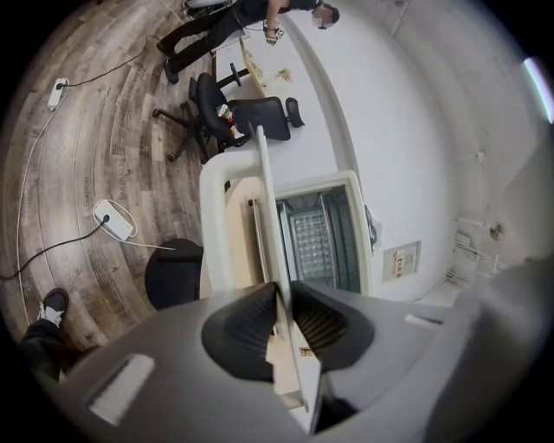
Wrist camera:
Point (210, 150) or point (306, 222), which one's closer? Point (306, 222) is nearer the lens.
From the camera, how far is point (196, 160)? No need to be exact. Depth: 105 cm.
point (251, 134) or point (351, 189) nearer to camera Point (351, 189) is closest.
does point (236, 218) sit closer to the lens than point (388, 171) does yes
